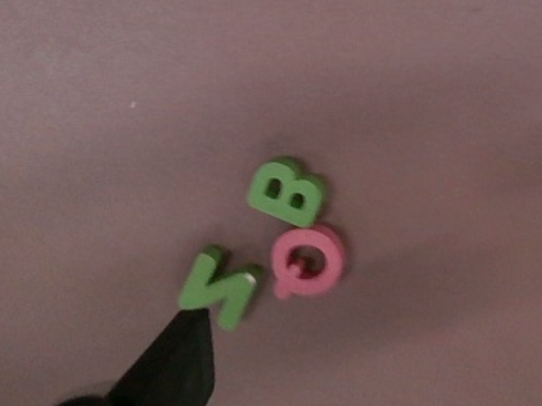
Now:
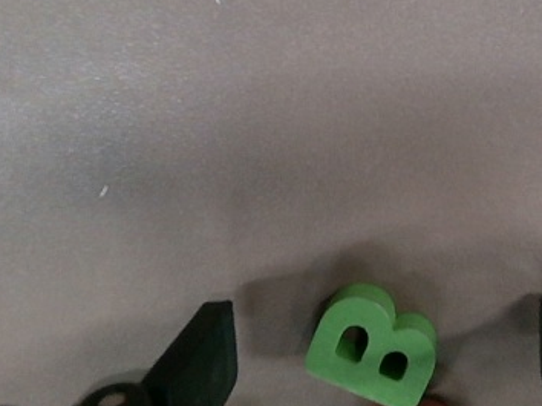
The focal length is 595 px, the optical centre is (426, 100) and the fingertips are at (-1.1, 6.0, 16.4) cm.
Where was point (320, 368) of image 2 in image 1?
[256, 203]
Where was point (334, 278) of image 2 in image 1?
[264, 153]
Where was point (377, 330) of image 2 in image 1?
[287, 180]
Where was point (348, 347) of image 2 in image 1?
[271, 190]
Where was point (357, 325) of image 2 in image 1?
[275, 178]
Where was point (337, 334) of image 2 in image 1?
[264, 183]
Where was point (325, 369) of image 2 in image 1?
[259, 204]
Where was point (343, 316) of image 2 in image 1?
[267, 173]
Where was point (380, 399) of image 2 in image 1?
[289, 220]
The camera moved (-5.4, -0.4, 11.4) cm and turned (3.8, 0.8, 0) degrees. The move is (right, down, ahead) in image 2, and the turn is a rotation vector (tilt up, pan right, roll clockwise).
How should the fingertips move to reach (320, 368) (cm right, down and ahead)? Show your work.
Same point in image 1: (256, 203)
Lens distortion: small
Without the rotation = (256, 203) rotated by (-3.8, -0.8, 0) degrees = (245, 245)
Shift in y = 245 - 368 = -123 px
Pixels from centre = 245 - 100 = 145 px
Depth = (focal length × move down - pixels from centre × move ahead) / shift = (595 × (-0.4) - 145 × 11.4) / (-123) = (-238 - 1653) / (-123) = -1891 / (-123) = 15.4 cm
Right of the camera = (x - centre x) × depth / focal length = (320 - 426) × 15.4 / 595 = -2.7 cm
Down from the camera = (y - centre y) × depth / focal length = (368 - 100) × 15.4 / 595 = 6.9 cm
Offset = (right, down, depth) - fingertips = (-2.7, 6.9, 15.4) - (-1.1, 6.0, 16.4) = (-1.6, 0.9, -1.0) cm
Is that point where the fingertips would close? yes
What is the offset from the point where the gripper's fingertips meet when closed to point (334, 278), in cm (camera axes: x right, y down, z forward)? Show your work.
Same point in image 1: (264, 153)
Lens distortion: small
Without the rotation = (264, 153) rotated by (-3.8, -0.8, 0) degrees = (254, 193)
Shift in y = 193 - 278 = -85 px
Pixels from centre = 193 - 100 = 93 px
Depth = (focal length × move down - pixels from centre × move ahead) / shift = (595 × (-0.4) - 93 × 11.4) / (-85) = (-238 - 1060.2) / (-85) = -1298.2 / (-85) = 15.3 cm
Right of the camera = (x - centre x) × depth / focal length = (334 - 426) × 15.3 / 595 = -2.4 cm
Down from the camera = (y - centre y) × depth / focal length = (278 - 100) × 15.3 / 595 = 4.6 cm
Offset = (right, down, depth) - fingertips = (-2.4, 4.6, 15.3) - (-1.1, 6.0, 16.4) = (-1.3, -1.4, -1.1) cm
Is that point where the fingertips would close? maybe
